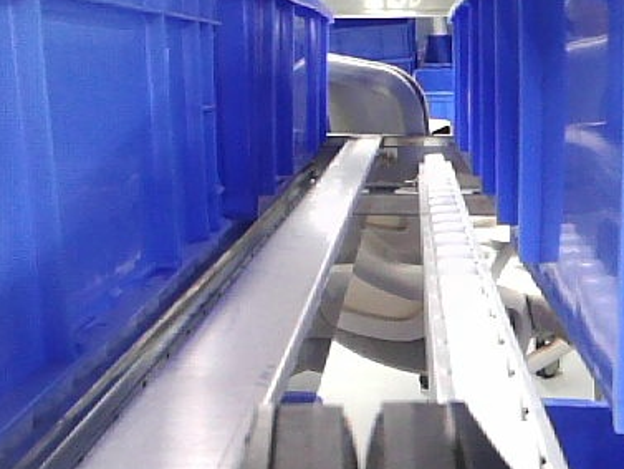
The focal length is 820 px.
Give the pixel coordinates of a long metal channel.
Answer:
[244,345]

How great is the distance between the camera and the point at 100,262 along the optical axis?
12.50 inches

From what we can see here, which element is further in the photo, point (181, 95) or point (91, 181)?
point (181, 95)

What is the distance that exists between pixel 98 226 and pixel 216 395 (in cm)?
7.9

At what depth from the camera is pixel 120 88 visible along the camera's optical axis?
1.113 ft

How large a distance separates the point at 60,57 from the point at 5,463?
0.13 metres

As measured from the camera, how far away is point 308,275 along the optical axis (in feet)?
1.47

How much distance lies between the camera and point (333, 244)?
0.53m

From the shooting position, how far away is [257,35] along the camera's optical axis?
580 millimetres

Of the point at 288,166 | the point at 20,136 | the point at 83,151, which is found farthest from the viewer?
the point at 288,166

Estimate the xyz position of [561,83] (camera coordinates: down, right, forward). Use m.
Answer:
(-0.061, 0.101, 0.326)

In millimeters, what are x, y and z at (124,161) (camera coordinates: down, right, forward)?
(-31, -78, 347)

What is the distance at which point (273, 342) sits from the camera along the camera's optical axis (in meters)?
0.37

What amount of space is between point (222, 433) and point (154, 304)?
0.10 meters

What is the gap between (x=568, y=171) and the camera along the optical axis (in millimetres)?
322

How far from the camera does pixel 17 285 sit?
0.819 ft

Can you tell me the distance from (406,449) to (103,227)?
24.8 cm

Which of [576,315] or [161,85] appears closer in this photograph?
[576,315]
